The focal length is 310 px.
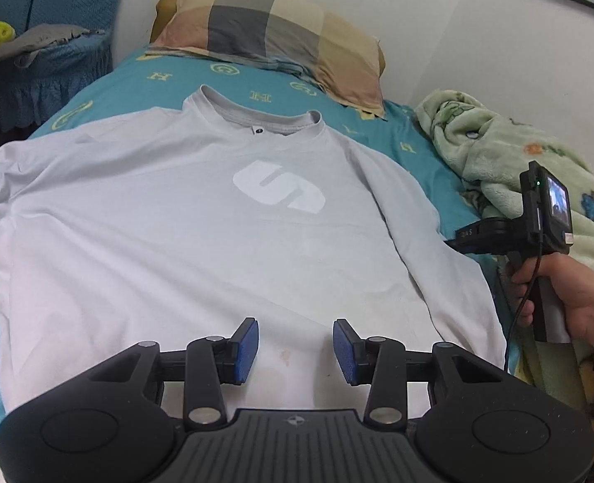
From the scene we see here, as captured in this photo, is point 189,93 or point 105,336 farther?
point 189,93

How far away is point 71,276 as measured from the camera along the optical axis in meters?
0.160

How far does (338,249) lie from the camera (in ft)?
0.922

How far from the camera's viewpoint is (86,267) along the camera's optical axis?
172 mm

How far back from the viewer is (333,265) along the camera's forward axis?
263mm

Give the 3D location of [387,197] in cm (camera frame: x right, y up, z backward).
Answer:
(11.4, 5.5, -37.5)

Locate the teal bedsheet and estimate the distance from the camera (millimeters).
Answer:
[99,83], 434 millimeters

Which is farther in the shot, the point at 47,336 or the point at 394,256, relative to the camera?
the point at 394,256

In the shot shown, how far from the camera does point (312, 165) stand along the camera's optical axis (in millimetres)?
372

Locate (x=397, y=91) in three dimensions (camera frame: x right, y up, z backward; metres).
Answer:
(0.451, 0.685, -1.238)

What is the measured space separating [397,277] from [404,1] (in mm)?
1267

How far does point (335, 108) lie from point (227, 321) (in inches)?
26.06

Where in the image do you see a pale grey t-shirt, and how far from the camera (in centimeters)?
[161,220], 23.1 centimeters

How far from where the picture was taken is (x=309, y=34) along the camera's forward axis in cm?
80.1

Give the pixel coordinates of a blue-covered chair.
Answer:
(45,58)

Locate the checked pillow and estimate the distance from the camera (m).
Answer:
(269, 29), 0.746 m

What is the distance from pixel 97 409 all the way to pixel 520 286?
36.1 cm

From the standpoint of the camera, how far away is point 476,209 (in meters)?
0.554

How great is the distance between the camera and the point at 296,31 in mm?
783

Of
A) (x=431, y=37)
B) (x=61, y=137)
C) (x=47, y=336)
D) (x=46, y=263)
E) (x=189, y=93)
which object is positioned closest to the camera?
(x=47, y=336)

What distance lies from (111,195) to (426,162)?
0.641 metres

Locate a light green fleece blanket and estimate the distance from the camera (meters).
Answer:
(501, 145), 0.495 meters
